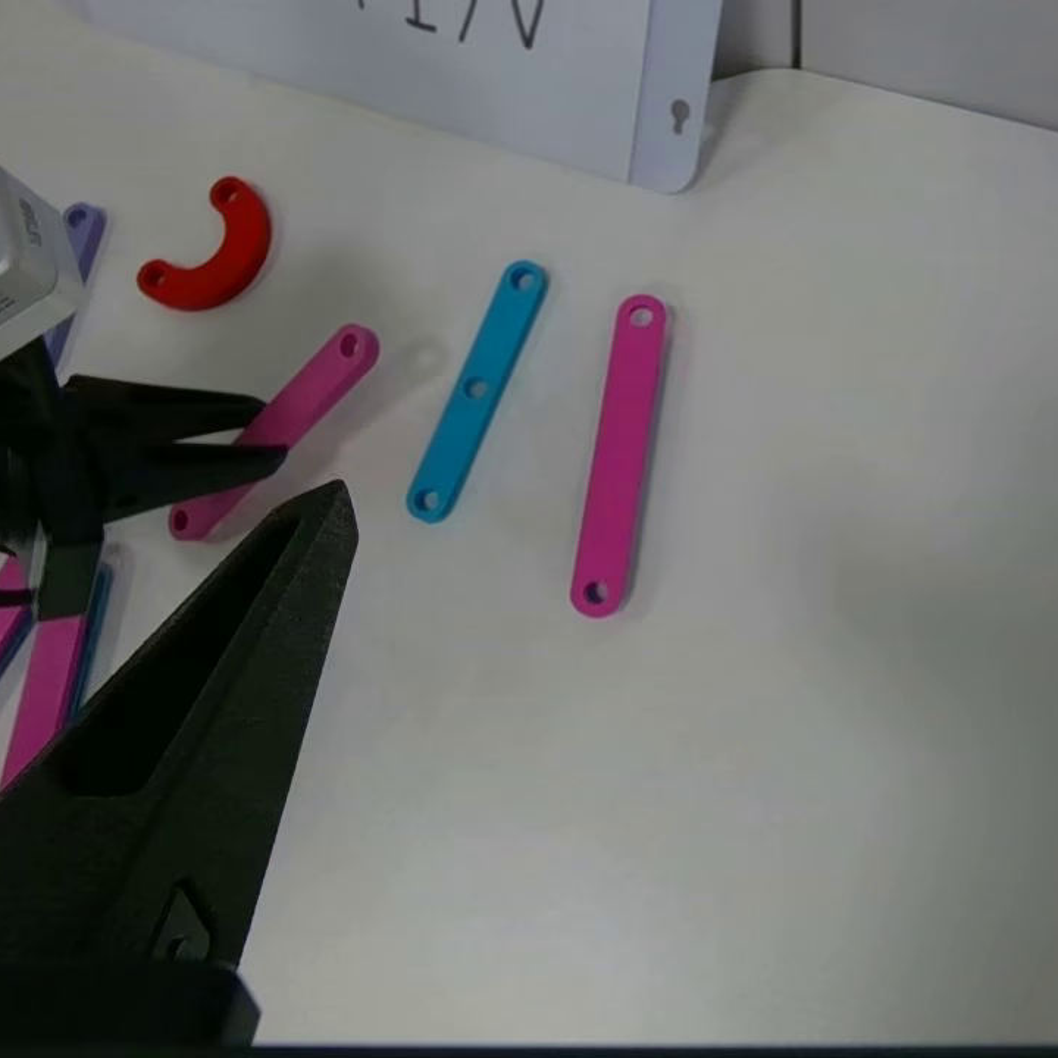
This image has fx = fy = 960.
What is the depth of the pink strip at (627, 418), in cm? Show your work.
Real span ~ 13.4 cm
Endpoints: (595, 616), (647, 295)
Span in pixels = sqrt((647 - 595)**2 + (616 - 295)**2) = 325 px
Depth = focal length * real span / span in pixels = 960 * 13.4 / 325 = 39.6 cm
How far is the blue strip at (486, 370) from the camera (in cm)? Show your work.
Real span ~ 11.9 cm
Endpoints: (423, 519), (532, 263)
Span in pixels = sqrt((532 - 423)**2 + (519 - 263)**2) = 278 px
Depth = focal length * real span / span in pixels = 960 * 11.9 / 278 = 41.1 cm
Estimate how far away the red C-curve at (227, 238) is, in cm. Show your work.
Real span ~ 6.4 cm
Endpoints: (169, 306), (262, 200)
Span in pixels = sqrt((262 - 169)**2 + (306 - 200)**2) = 141 px
Depth = focal length * real span / span in pixels = 960 * 6.4 / 141 = 43.6 cm
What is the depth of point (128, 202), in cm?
45.8
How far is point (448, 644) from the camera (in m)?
0.38
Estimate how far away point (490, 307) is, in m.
0.41
